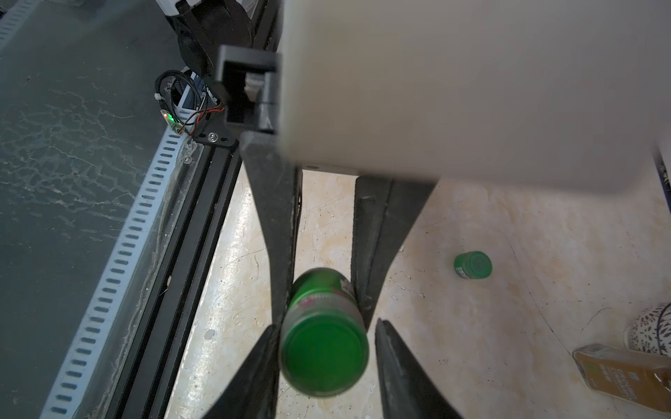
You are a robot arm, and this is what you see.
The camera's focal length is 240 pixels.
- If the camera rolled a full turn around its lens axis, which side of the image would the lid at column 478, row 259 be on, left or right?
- Right.
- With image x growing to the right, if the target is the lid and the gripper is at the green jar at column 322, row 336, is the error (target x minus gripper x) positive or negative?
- Positive.
